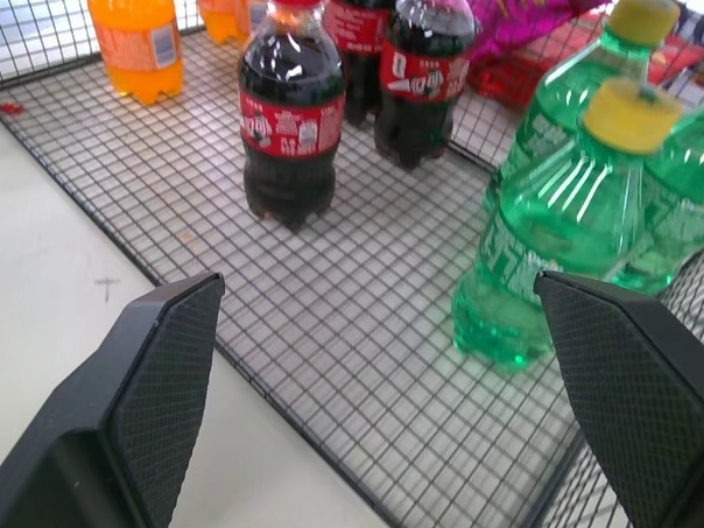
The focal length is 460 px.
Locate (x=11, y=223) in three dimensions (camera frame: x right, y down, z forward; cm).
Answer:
(-22.0, -2.6, 29.0)

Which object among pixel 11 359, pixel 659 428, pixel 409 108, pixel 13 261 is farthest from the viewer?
pixel 409 108

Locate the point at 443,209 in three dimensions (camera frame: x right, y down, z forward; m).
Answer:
(0.070, -0.042, 0.351)

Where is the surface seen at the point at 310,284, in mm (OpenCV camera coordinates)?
(-26, 13, 291)

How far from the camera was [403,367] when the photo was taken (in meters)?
0.27

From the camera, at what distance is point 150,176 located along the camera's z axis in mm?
333

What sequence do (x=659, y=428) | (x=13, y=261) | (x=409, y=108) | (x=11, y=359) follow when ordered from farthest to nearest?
1. (x=409, y=108)
2. (x=13, y=261)
3. (x=11, y=359)
4. (x=659, y=428)

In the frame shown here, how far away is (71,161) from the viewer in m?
0.33

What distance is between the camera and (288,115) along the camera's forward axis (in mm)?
250

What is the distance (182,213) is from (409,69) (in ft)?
0.59

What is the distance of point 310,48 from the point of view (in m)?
0.24

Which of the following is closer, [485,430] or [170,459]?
[170,459]

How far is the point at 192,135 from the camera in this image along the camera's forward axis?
367mm

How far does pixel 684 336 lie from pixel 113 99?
0.43 meters

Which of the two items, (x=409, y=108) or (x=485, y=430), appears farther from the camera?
(x=409, y=108)

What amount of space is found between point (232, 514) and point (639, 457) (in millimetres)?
187

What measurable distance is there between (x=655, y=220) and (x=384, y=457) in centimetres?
19.7

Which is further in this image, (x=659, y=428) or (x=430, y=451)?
(x=430, y=451)

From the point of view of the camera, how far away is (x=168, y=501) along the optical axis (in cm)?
7.3

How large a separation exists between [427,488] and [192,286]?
0.18m

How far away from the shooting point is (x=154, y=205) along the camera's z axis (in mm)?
315

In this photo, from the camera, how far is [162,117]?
37.8cm

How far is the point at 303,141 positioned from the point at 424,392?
6.20 inches
